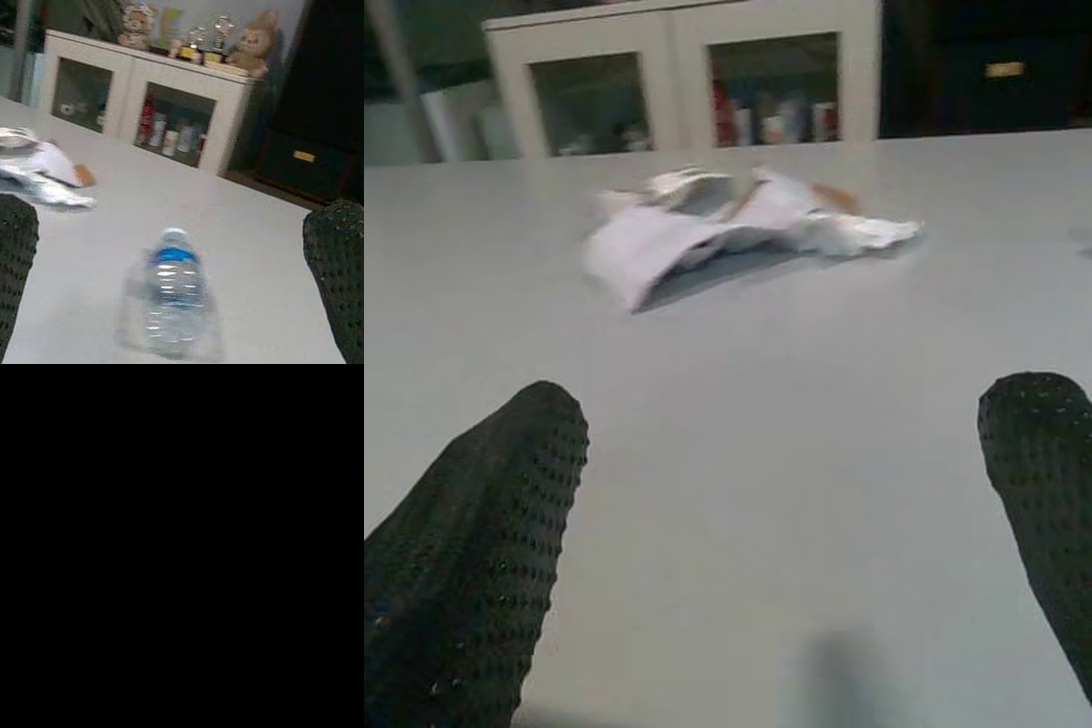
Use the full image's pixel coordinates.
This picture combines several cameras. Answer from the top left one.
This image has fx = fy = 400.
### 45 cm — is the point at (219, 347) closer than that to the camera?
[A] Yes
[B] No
A

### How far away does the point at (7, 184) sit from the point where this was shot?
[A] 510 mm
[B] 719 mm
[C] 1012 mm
A

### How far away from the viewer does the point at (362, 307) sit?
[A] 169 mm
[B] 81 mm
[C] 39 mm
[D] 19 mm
B

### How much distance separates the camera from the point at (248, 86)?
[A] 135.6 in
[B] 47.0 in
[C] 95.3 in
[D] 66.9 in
B

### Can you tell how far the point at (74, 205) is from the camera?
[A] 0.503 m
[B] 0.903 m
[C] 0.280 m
A

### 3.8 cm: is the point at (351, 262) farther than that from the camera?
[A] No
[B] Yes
B

